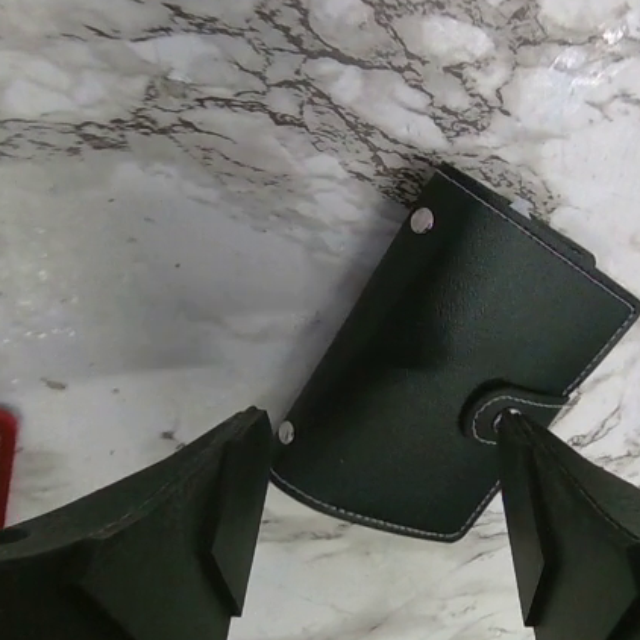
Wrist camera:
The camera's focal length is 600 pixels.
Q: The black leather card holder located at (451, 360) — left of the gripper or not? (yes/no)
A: no
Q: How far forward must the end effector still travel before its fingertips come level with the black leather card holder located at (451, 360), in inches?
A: roughly 1.0 inches
